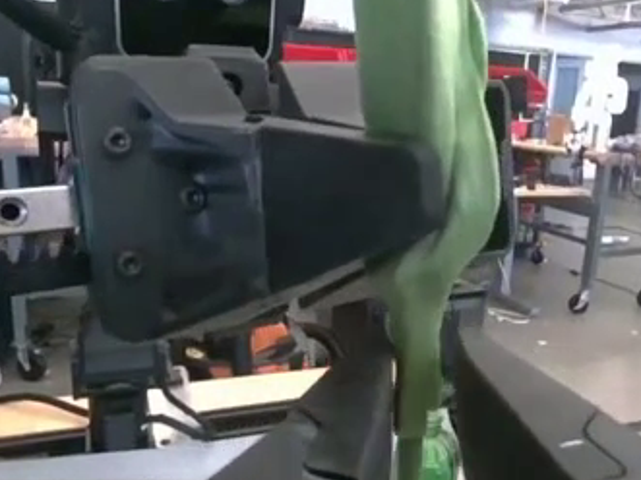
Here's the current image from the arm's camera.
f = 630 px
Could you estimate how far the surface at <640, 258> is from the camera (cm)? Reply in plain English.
In this image, the depth of the surface at <640, 258> is roughly 470.8 cm.
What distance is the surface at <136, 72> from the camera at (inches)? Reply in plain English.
The surface at <136, 72> is at a depth of 5.0 in.
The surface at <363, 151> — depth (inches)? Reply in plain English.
The surface at <363, 151> sits 3.6 in from the camera.
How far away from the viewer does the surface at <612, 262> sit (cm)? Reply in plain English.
Relative to the camera, the surface at <612, 262> sits at a depth of 476.3 cm.
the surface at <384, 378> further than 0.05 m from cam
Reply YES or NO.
YES
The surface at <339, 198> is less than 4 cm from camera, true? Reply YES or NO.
NO
